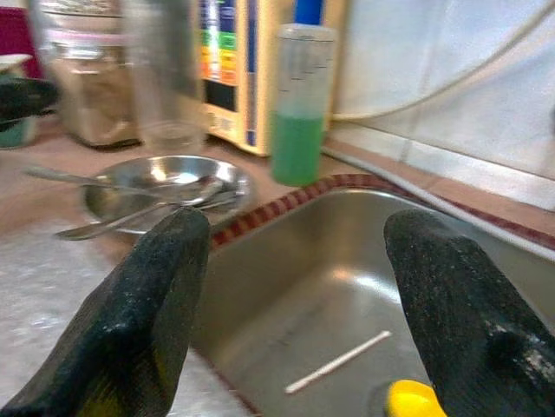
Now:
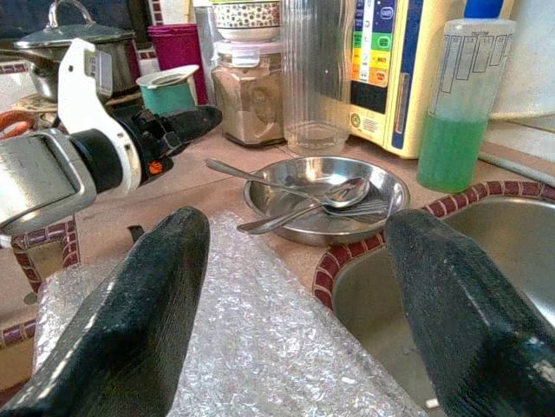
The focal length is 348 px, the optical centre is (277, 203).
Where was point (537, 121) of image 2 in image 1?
[373, 122]
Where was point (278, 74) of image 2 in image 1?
[125, 69]
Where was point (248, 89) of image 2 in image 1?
[90, 84]
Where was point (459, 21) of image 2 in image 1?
[290, 25]
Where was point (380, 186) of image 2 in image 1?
[230, 183]
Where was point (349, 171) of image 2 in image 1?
[198, 169]
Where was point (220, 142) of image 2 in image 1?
[64, 143]
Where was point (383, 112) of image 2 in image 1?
[236, 111]
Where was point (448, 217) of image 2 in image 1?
[298, 209]
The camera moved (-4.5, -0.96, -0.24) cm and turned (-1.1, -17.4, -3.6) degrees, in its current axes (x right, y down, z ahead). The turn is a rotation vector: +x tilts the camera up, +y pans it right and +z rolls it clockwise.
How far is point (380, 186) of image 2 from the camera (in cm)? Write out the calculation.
Same point in image 1: (230, 183)
Lens distortion: small
With the camera's turn undone = (230, 183) rotated by (1.1, 17.4, 3.6) degrees = (338, 177)
Shift in x = 338 - 380 = -42 px
Pixels from centre = 338 - 277 = 61 px
Depth = (focal length * move right - pixels from centre * move ahead) / shift = (348 * (-4.5) - 61 * (-0.24)) / (-42) = (-1566 - (-14.64)) / (-42) = -1551.36 / (-42) = 36.9 cm
